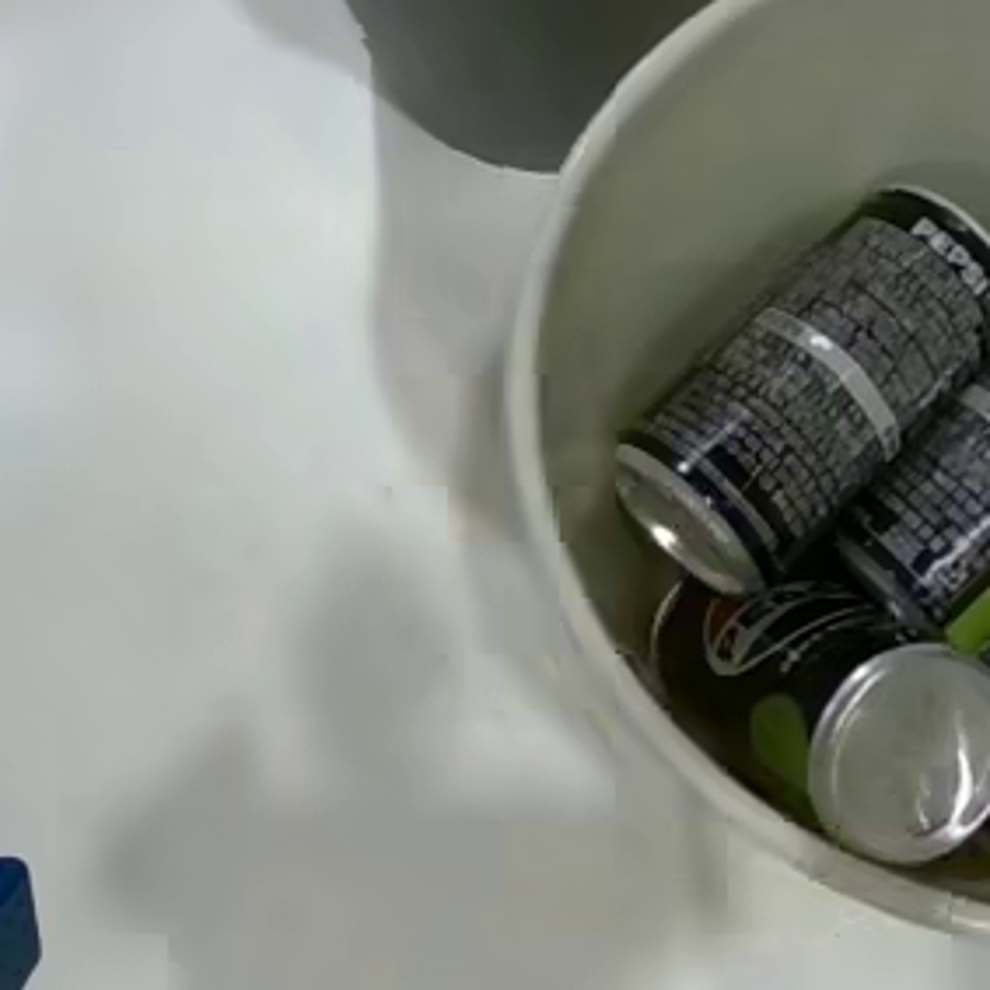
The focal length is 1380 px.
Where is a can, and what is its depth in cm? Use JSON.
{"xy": [865, 334], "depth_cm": 34.8}
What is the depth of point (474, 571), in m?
0.48
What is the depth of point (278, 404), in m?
0.51
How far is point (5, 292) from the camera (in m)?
0.53
